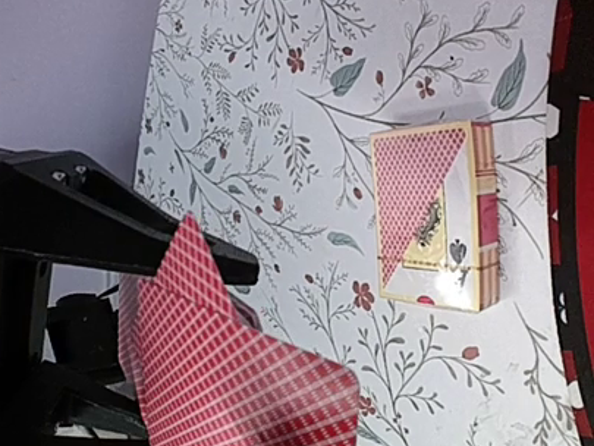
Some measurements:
lens-to-pixel (33, 100) distance	50.0 cm
lens-to-pixel (390, 429) distance	30.4 cm
lens-to-pixel (376, 78) distance	28.2 cm
lens-to-pixel (37, 19) distance	45.6 cm
lens-to-pixel (85, 129) distance	56.1 cm
lens-to-pixel (577, 47) distance	18.8 cm
pixel (462, 219) observed depth	22.8 cm
